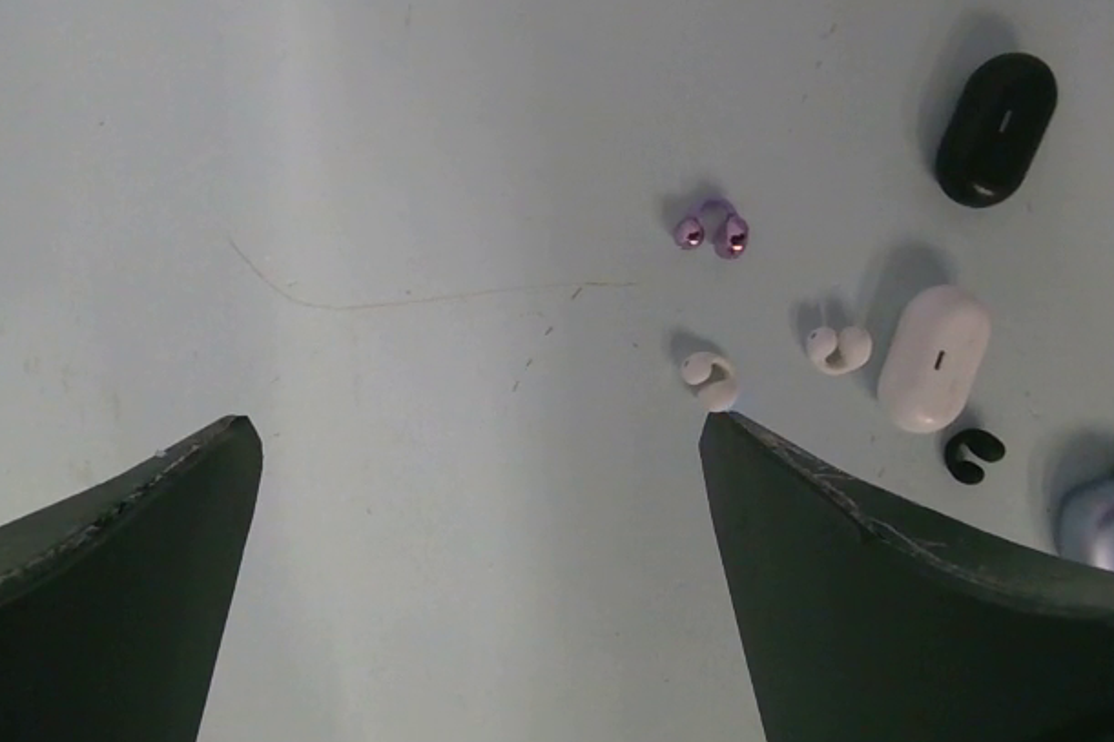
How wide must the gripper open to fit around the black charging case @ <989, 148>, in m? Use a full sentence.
The width of the black charging case @ <989, 148> is 0.038 m.
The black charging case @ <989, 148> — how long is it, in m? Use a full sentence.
Along its longest axis, the black charging case @ <989, 148> measures 0.066 m.
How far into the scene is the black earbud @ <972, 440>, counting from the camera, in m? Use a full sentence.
From the viewpoint of this photo, the black earbud @ <972, 440> is 0.369 m away.
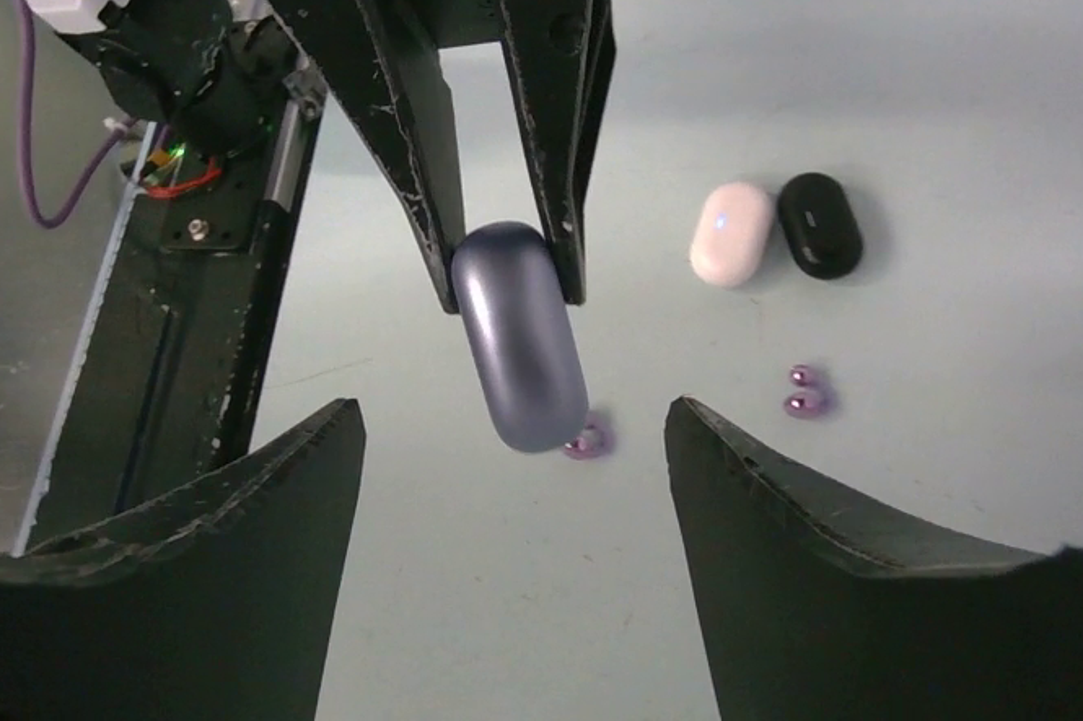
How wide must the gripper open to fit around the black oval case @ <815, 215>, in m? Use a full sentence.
The width of the black oval case @ <815, 215> is 0.038 m.
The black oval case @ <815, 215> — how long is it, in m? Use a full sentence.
Along its longest axis, the black oval case @ <815, 215> measures 0.063 m.
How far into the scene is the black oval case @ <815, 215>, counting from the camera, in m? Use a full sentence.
From the viewpoint of this photo, the black oval case @ <815, 215> is 0.397 m away.
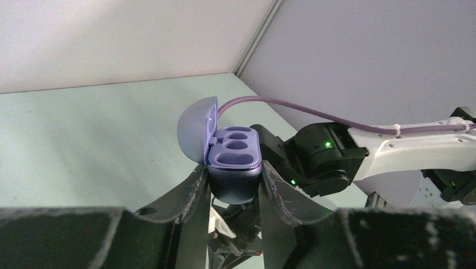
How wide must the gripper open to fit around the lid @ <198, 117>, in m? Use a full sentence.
The width of the lid @ <198, 117> is 0.022 m.
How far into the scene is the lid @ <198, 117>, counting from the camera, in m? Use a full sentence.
From the viewpoint of this photo, the lid @ <198, 117> is 0.127 m away.
